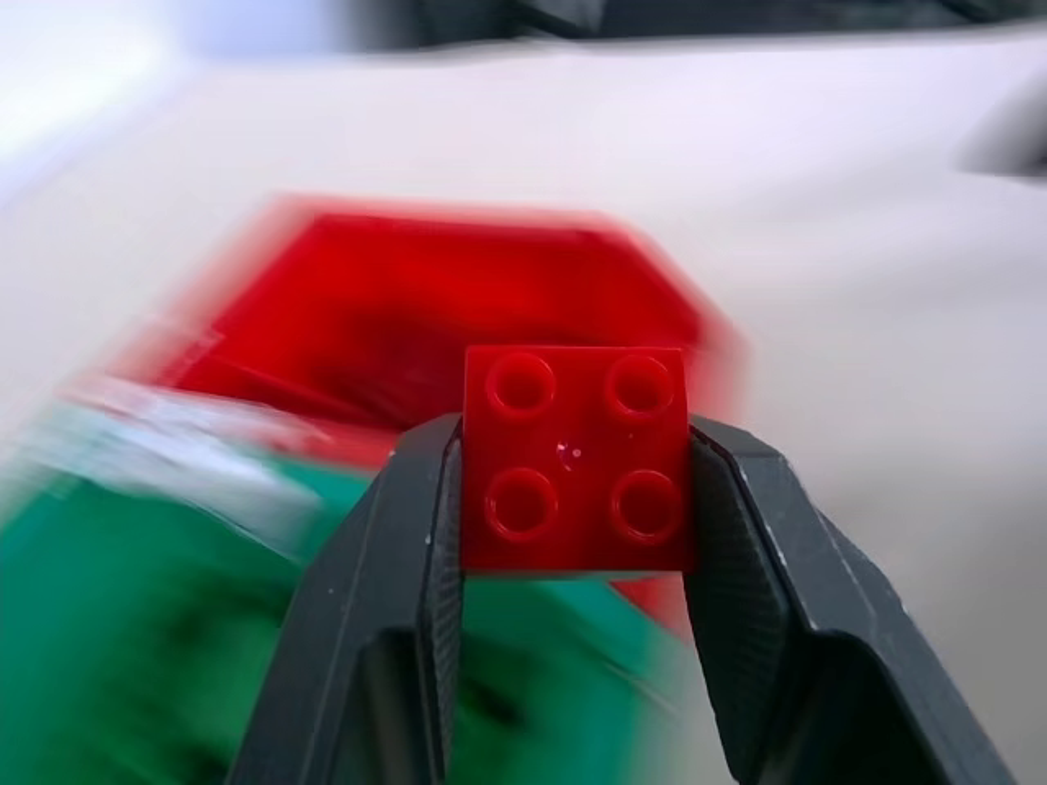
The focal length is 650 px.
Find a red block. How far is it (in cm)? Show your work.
Location: (576, 483)
Opposite edges: (578, 347), (578, 571)
Span in pixels = 571 - 347 = 224 px
Physical span ~ 3.1 cm
Distance = focal length * physical span / span in pixels = 650 * 3.1 / 224 = 9.0 cm
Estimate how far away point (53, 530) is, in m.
0.172
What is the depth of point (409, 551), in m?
0.065
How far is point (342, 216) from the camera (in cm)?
27.2
